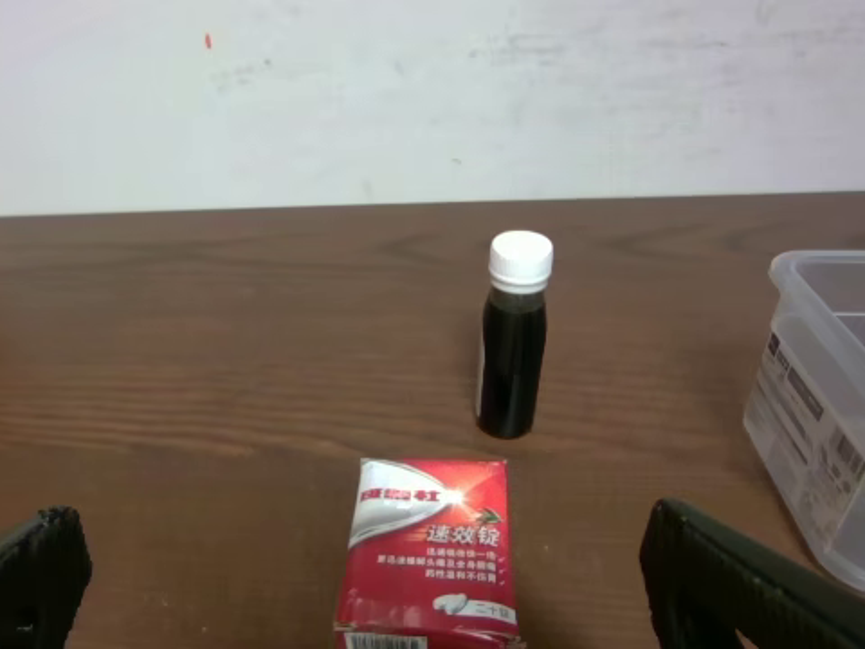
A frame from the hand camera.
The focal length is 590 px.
Could you tell me the side and height adjustment to line the gripper up with the red box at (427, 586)?
=> Right: 2.7 cm; down: 9.3 cm
Fingertips to the white cap: how far?
=> 20.8 cm
Tool tip moves 5 cm along its heading. Still short of the red box afterwards? (Y/N)
=> Y
How far does the camera sit from the white printed sticker at (824, 469)?
=> 23.8 cm
Quick sanity check: is the container at (833, 422) closer than 60 cm to the end effector tips? (Y/N)
=> Y
What's the fingertip-to-target distance if the target is the bottle?
=> 21.4 cm
Please report the left/right offset of the white printed sticker at (824, 469) from the gripper.
=> Right: 19.6 cm
